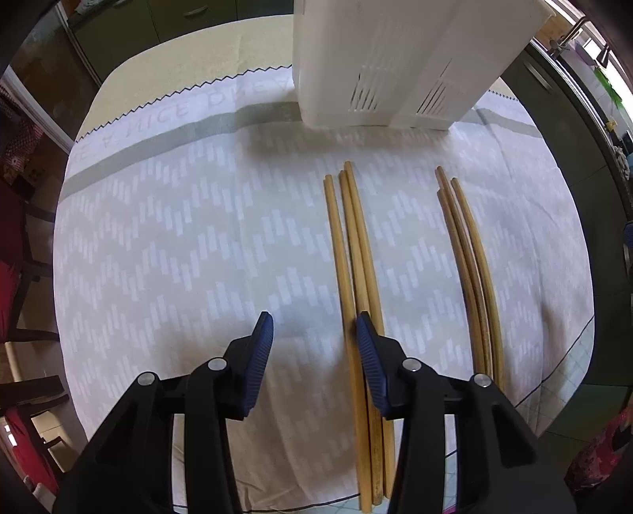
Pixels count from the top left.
Do you think the spot at pixel [355, 67] or the white patterned cloth at pixel [178, 245] is closer to the camera?
The spot at pixel [355, 67].
the depth at the spot at pixel [436, 94], in m?
0.121 meters.
Note to self: check how much farther the spot at pixel [521, 227] is from the camera than the spot at pixel [374, 56]. Answer in m.
0.068 meters.
Depth to the spot at pixel [172, 249], please. Answer in m.
0.129 meters.
Is it more than 0.3 meters from the camera to the spot at pixel [470, 372]? Yes or no?
No.
Guess how far the spot at pixel [313, 378] is from the lens. Answer in m.
0.123 meters.
